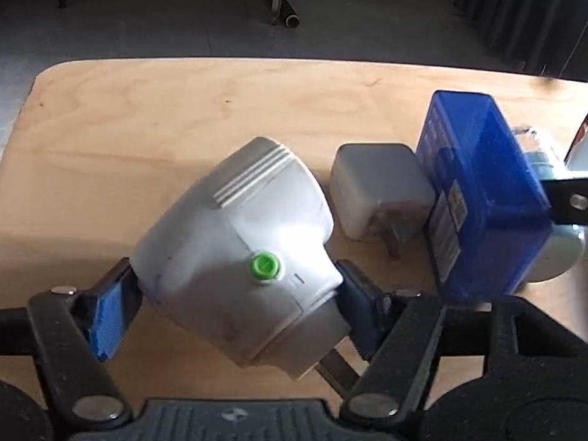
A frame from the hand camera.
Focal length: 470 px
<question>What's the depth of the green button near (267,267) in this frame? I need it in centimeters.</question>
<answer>11.9 centimeters</answer>
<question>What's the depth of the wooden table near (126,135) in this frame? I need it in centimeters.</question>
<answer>25.6 centimeters</answer>
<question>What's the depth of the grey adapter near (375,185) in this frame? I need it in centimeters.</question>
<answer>19.2 centimeters</answer>
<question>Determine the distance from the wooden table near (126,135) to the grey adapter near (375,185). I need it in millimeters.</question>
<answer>138 millimeters</answer>
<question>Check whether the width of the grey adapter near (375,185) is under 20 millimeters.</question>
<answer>no</answer>
